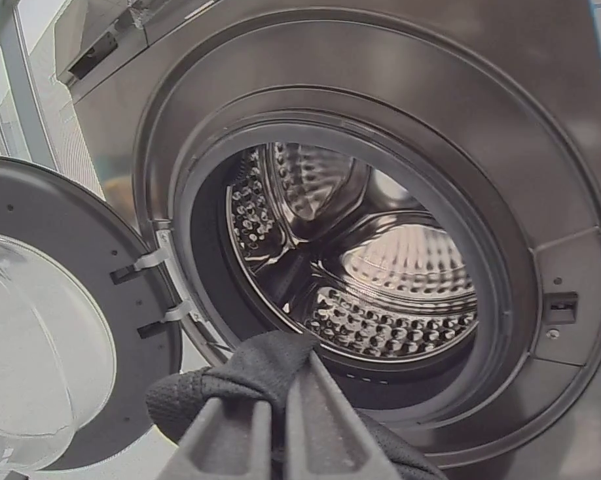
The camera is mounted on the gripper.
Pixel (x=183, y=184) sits 315 mm from the camera.
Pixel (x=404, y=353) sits 407 mm from the camera.
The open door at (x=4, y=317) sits 323 mm from the camera.
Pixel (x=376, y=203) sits 549 mm from the camera.
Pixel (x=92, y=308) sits 361 mm from the camera.
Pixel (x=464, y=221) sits 201 mm from the camera.
